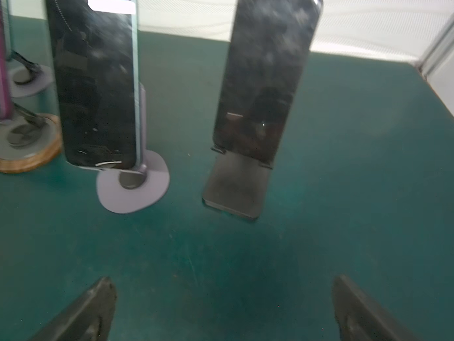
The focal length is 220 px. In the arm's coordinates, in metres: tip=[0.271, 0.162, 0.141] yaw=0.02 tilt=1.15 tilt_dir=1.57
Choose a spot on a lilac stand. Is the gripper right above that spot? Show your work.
Lilac stand: pixel (122, 200)
Spot straight below the gripper: (214, 322)
Error right in the picture ≈ -0.106 m
Error up in the picture ≈ 0.109 m
Picture right, in the arm's axes = (cos(yaw), sin(yaw)) = (cos(0.02), sin(0.02)) = (1.000, 0.020)
Picture up, in the arm's axes = (-sin(yaw), cos(yaw)) = (-0.020, 1.000)
Move = error right * picture right + error up * picture up = -0.106 * (1.000, 0.020) + 0.109 * (-0.020, 1.000) = (-0.108, 0.107) m
Target = tip + move = (0.271, 0.162) + (-0.108, 0.107) = (0.163, 0.269) m
Length of the move = sqrt((-0.108)^2 + 0.107^2) = 0.152 m
Lined up (within 0.02 m)? 0.152 >= 0.02, so no
